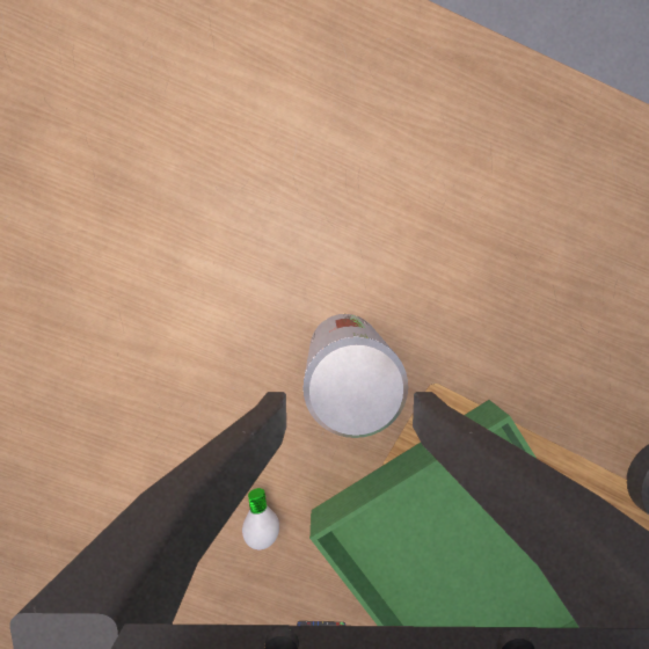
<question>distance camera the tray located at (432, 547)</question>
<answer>36 centimeters</answer>
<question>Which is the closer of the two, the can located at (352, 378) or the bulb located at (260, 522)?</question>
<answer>the can</answer>
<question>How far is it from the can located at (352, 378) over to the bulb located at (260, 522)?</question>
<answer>21 centimeters</answer>
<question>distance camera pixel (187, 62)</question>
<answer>29 centimeters</answer>
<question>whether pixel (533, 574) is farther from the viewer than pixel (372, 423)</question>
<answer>yep</answer>
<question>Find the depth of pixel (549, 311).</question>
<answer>33 centimeters</answer>
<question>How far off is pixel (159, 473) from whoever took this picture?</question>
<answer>35 centimeters</answer>
